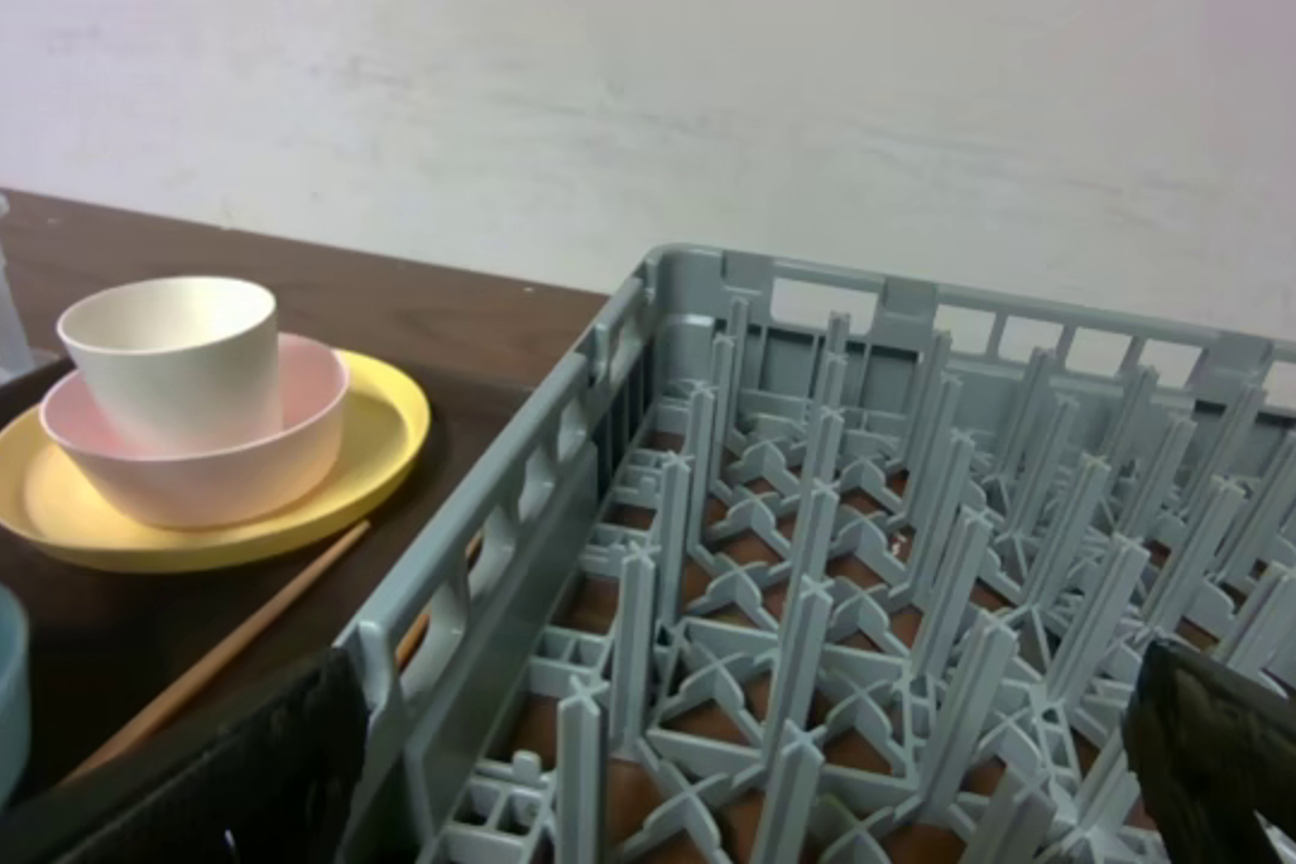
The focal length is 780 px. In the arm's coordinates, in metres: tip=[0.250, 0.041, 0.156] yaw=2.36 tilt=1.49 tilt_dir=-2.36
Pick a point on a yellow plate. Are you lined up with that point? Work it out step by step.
Yellow plate: pixel (44, 502)
Where the gripper would land, going straight down: below the picture
Offset right in the picture: about -0.292 m
Offset up in the picture: about 0.210 m
Picture right, in the arm's axes = (cos(yaw), sin(yaw)) = (cos(2.36), sin(2.36)) = (-0.710, 0.704)
Picture up, in the arm's axes = (-sin(yaw), cos(yaw)) = (-0.704, -0.710)
Move = offset right * picture right + offset up * picture up = -0.292 * (-0.710, 0.704) + 0.210 * (-0.704, -0.710) = (0.059, -0.355) m
Goal = tip + move = (0.250, 0.041) + (0.059, -0.355) = (0.309, -0.314) m
Distance to move = sqrt(0.059^2 + (-0.355)^2) = 0.360 m
Lined up (within 0.02 m)? 0.360 >= 0.02, so no
